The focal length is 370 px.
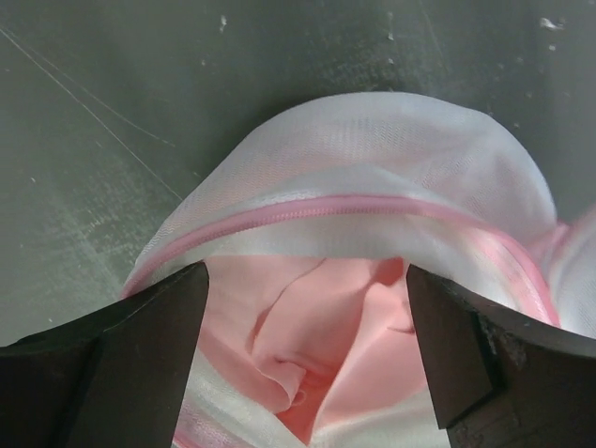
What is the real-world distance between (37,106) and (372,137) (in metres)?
0.152

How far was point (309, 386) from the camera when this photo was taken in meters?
0.180

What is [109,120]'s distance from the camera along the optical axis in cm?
17.3

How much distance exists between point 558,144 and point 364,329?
0.152 metres

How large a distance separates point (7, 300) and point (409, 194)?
0.216 meters

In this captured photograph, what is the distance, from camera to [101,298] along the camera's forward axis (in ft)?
0.672

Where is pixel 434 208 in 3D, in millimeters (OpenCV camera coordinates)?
(47, -5, 125)

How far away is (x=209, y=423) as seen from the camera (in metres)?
0.164

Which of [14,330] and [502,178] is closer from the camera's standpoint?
[502,178]

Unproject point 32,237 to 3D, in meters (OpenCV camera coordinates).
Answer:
(-0.137, 0.007, 0.188)

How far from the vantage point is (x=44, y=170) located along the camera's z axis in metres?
0.177

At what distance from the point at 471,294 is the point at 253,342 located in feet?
0.348

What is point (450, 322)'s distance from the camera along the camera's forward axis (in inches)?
4.05

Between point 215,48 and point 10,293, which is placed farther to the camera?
point 10,293

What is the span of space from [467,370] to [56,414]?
0.090 m

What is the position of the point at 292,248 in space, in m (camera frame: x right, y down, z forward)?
(-0.002, 0.009, 0.130)

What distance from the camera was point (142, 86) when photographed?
16.9 centimetres

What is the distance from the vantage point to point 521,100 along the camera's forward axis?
0.630 ft

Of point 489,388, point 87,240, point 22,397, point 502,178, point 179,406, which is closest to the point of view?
point 22,397

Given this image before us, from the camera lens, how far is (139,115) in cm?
17.4

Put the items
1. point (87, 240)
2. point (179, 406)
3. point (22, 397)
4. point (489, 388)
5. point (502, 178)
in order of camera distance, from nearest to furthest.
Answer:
point (22, 397) → point (489, 388) → point (179, 406) → point (502, 178) → point (87, 240)

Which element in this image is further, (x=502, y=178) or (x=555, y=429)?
(x=502, y=178)

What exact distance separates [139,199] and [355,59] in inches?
5.04
